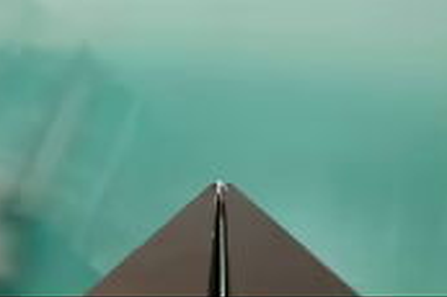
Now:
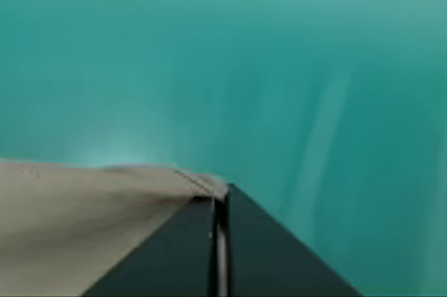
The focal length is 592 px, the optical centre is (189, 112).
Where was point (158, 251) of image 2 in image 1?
on the gripper
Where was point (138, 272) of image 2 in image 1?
on the gripper
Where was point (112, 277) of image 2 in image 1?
on the gripper
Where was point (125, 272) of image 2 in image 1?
on the gripper
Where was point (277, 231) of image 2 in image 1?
on the gripper
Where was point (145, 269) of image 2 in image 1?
on the gripper
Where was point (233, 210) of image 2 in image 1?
on the gripper
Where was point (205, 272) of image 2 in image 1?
on the gripper
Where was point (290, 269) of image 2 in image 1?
on the gripper
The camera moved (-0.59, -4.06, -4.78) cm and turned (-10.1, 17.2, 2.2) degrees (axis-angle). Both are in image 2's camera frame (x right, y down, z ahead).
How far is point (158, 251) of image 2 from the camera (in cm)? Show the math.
Match in image 1: it moves with the camera, so can't triangulate
Estimated depth ≈ 12.1 cm
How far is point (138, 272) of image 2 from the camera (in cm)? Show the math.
Match in image 1: it moves with the camera, so can't triangulate
Estimated depth ≈ 11.2 cm
